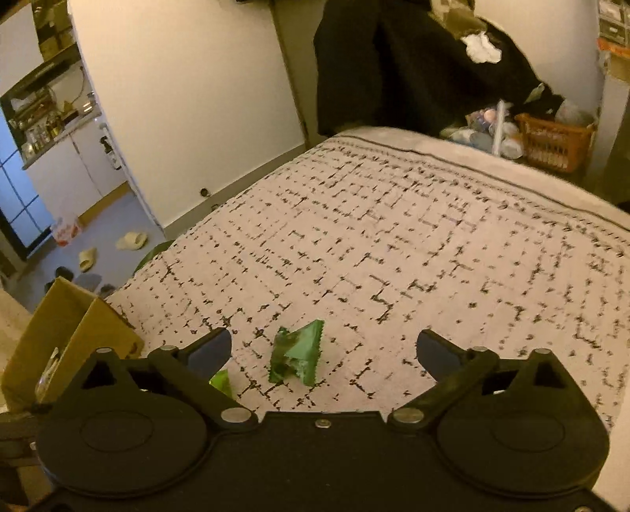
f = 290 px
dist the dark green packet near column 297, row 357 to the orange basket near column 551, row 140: 50.3 cm
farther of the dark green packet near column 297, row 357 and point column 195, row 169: point column 195, row 169
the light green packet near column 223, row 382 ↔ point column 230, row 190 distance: 135.5 cm
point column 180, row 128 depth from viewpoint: 114.2 cm
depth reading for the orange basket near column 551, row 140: 35.1 cm
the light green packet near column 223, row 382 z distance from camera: 22.5 cm
